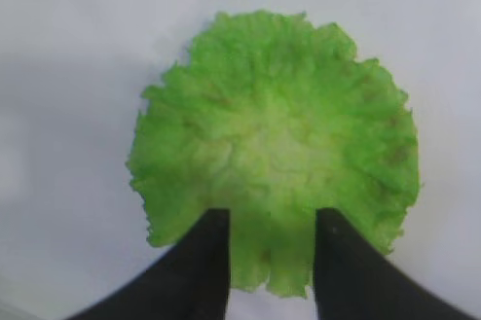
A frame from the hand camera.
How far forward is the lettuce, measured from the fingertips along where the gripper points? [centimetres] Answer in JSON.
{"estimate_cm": 8.0}
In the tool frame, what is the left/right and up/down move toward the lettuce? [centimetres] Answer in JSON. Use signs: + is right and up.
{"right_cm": 0.0, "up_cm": 0.3}
